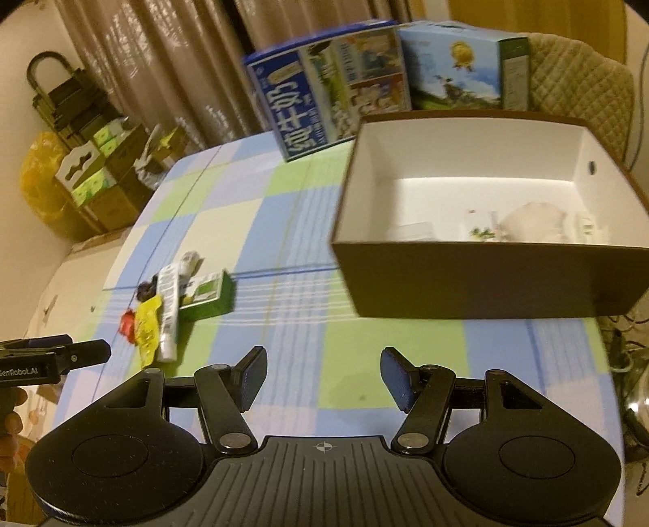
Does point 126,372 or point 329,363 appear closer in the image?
point 329,363

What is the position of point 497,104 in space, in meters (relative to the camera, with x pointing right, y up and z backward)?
(0.287, 0.292, -0.378)

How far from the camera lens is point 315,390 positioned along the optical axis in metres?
0.294

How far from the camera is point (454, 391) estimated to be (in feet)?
0.272

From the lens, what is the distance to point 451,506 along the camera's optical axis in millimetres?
38

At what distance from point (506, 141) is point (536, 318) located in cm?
25.0

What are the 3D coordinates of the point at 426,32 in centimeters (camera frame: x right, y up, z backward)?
(18.5, 44.1, -38.0)

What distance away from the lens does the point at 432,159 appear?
15.87 inches

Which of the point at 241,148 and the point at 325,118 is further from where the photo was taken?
the point at 241,148

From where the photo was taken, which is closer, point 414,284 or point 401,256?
point 401,256

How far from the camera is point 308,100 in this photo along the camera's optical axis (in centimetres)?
47.9

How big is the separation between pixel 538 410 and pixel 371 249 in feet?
0.615

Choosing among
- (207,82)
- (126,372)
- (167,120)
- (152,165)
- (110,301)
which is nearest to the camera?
(126,372)

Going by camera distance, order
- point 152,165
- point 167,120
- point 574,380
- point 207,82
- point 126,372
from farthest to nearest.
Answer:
point 167,120 > point 207,82 > point 152,165 > point 126,372 > point 574,380

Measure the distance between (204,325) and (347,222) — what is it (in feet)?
0.777

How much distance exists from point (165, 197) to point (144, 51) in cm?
134.0

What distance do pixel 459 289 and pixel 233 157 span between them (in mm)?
606

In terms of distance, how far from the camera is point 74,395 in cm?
36.7

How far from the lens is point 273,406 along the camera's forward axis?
29.3cm

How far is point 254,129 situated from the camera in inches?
61.12

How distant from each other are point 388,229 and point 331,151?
252mm

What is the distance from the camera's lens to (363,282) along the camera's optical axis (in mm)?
277

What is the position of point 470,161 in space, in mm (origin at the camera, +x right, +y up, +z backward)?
(217, 177, -386)
